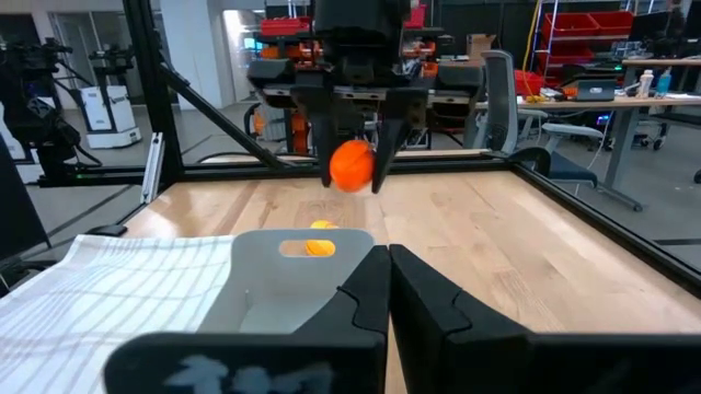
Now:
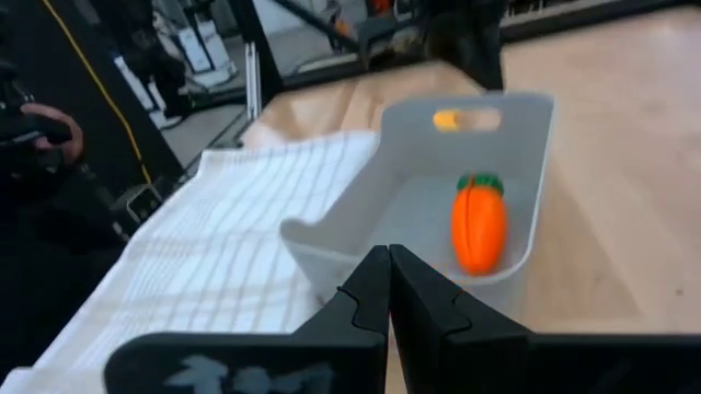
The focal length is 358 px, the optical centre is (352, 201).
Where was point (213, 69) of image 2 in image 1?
[113, 131]
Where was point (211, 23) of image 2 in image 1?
[123, 88]
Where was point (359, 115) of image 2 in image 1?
[254, 217]
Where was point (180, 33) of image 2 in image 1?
[83, 89]
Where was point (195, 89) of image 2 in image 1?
[86, 161]
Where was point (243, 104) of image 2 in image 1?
[137, 185]
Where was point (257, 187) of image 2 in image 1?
[132, 282]
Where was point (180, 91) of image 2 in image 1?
[66, 161]
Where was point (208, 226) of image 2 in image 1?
[63, 322]
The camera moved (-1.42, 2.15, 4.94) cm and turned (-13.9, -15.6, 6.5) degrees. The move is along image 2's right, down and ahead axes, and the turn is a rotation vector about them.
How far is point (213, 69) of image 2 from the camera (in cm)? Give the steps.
Match in image 1: (113, 131)
Lens distortion: small
Without the rotation = (113, 131) rotated by (13.9, 15.6, -6.5) degrees = (214, 72)
Disparity in y = 72 - 69 = 3 px, too small to triangulate
Estimated depth ≈ 369.2 cm
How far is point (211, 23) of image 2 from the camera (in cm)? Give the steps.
Match in image 1: (123, 88)
Lens distortion: small
Without the rotation = (123, 88) rotated by (13.9, 15.6, -6.5) degrees = (213, 27)
Disparity in y = 27 - 23 = 4 px, too small to triangulate
Estimated depth ≈ 347.0 cm
